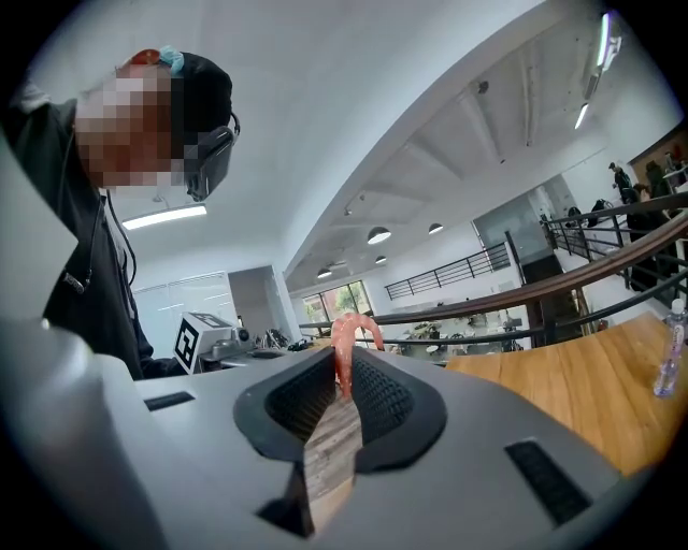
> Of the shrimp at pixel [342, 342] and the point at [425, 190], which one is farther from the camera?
The point at [425, 190].
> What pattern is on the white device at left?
Black and white square marker
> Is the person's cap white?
No, it's black
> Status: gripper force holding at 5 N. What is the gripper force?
5 N
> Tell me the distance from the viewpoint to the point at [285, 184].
209 cm.
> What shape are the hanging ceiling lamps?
Dome-shaped
